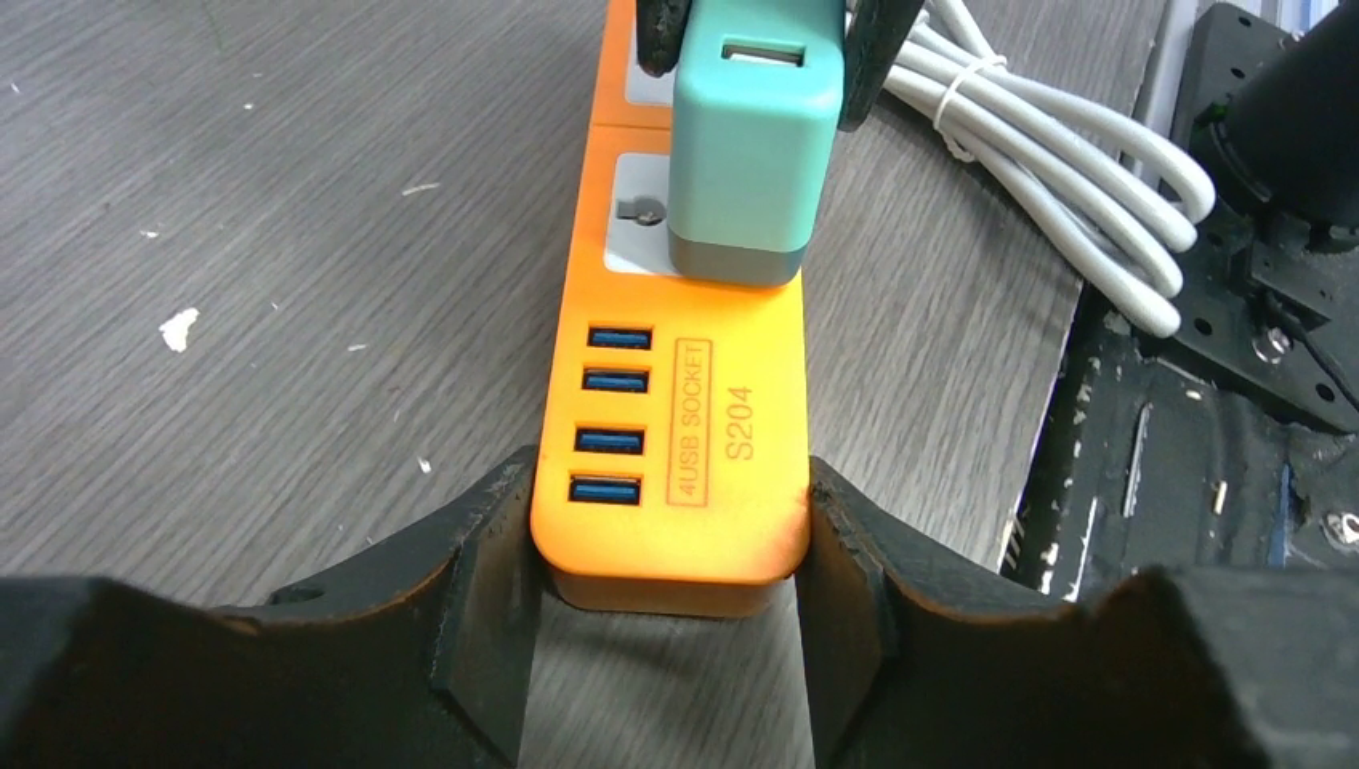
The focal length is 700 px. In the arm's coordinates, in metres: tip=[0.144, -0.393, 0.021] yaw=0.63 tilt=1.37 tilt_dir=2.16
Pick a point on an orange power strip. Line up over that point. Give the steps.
Orange power strip: pixel (667, 519)
Going straight down, the gripper lands at: (667, 472)
Error right in the image ≈ -0.005 m
Error up in the image ≈ -0.019 m
Image right, in the arm's axes = (cos(yaw), sin(yaw)) = (cos(0.63), sin(0.63)) = (0.808, 0.589)
Image up, in the arm's axes = (-sin(yaw), cos(yaw)) = (-0.589, 0.808)
Move = error right × image right + error up × image up = -0.005 × (0.808, 0.589) + (-0.019) × (-0.589, 0.808) = (0.007, -0.018) m
Target = tip + move = (0.144, -0.393) + (0.007, -0.018) = (0.151, -0.411) m
Distance to move = √(0.007² + (-0.018)²) = 0.019 m
Lined up already (within 0.02 m)? 0.019 < 0.02, so yes
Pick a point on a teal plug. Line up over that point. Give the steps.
Teal plug: pixel (762, 52)
Going straight down, the gripper lands at: (667, 472)
Error right in the image ≈ -0.001 m
Error up in the image ≈ 0.040 m
Image right, in the arm's axes = (cos(yaw), sin(yaw)) = (cos(0.63), sin(0.63)) = (0.808, 0.589)
Image up, in the arm's axes = (-sin(yaw), cos(yaw)) = (-0.589, 0.808)
Move = error right × image right + error up × image up = -0.001 × (0.808, 0.589) + 0.040 × (-0.589, 0.808) = (-0.024, 0.032) m
Target = tip + move = (0.144, -0.393) + (-0.024, 0.032) = (0.120, -0.361) m
Distance to move = √((-0.024)² + 0.032²) = 0.040 m
Lined up already (within 0.02 m)? 0.040 ≥ 0.02, so no
